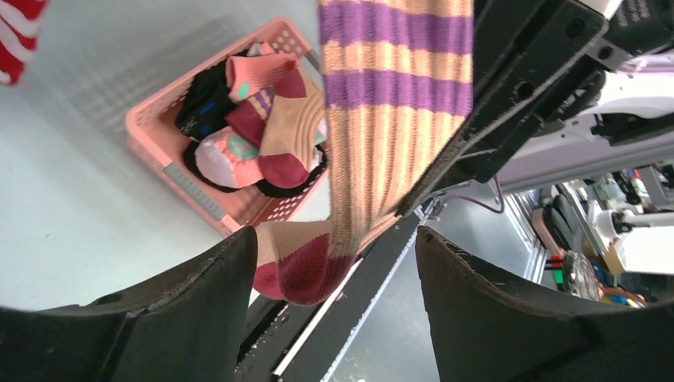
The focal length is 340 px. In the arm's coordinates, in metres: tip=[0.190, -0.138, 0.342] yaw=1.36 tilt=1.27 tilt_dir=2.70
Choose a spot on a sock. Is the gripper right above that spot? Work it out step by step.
Sock: at (251, 72)
Spot straight below the gripper: (335, 233)
Gap right in the image ~ 0.051 m, after correcting for the viewing angle (in raw pixels, the point is left of the landing spot)
Gap up in the image ~ 0.267 m
Image right, in the arm's axes = (cos(yaw), sin(yaw)) = (cos(1.36), sin(1.36)) = (0.209, 0.978)
Image up, in the arm's axes = (-sin(yaw), cos(yaw)) = (-0.978, 0.209)
Move = gap right * image right + gap up * image up = 0.051 * (0.209, 0.978) + 0.267 * (-0.978, 0.209) = (-0.250, 0.106) m
New position = tip + move = (0.190, -0.138) + (-0.250, 0.106) = (-0.060, -0.032) m
Length of the move = sqrt((-0.250)**2 + 0.106**2) = 0.272 m
Lined up (within 0.02 m)? 0.272 >= 0.02, so no
